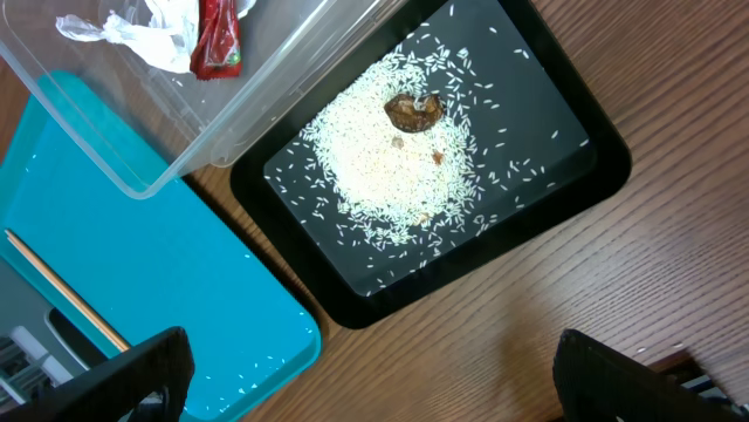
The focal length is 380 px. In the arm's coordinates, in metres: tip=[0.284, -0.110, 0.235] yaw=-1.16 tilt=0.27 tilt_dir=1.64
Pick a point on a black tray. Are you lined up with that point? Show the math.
Black tray: pixel (589, 175)
Spot straight below the gripper: (446, 158)
Offset right in the picture: about 0.109 m
Offset up in the picture: about -0.006 m
Picture right, in the arm's axes = (cos(yaw), sin(yaw)) = (cos(-1.16), sin(-1.16)) = (0.399, -0.917)
Picture up, in the arm's axes = (-sin(yaw), cos(yaw)) = (0.917, 0.399)
Move = offset right * picture right + offset up * picture up = 0.109 * (0.399, -0.917) + (-0.006) * (0.917, 0.399) = (0.038, -0.102) m
Goal = tip + move = (0.284, -0.110) + (0.038, -0.102) = (0.322, -0.212) m
Length of the move = sqrt(0.038^2 + (-0.102)^2) = 0.109 m
Lined up (within 0.02 m)? 0.109 >= 0.02, so no
